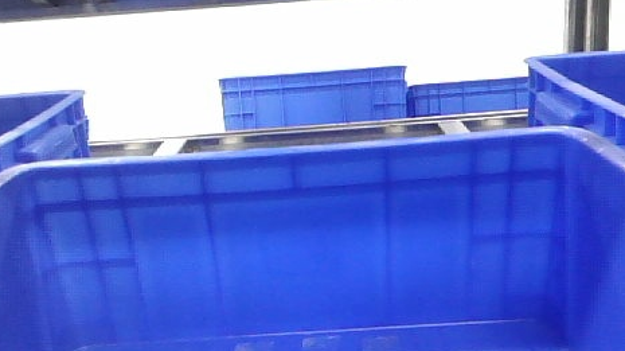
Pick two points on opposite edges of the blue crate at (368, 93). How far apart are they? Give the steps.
Actual size: about 40.5 cm
Opposite edges: (223, 105), (405, 91)
Apparent size = sqrt((405 - 223)^2 + (105 - 91)^2) = 183 px
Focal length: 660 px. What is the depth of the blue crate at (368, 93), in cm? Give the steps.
Distance = focal length * actual size / apparent size = 660 * 40.5 / 183 = 146.1 cm
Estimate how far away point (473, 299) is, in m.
0.530
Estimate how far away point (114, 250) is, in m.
0.515
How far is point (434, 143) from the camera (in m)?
0.480
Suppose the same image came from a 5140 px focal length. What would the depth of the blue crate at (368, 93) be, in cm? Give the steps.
Distance = focal length * actual size / apparent size = 5140 * 40.5 / 183 = 1137.5 cm
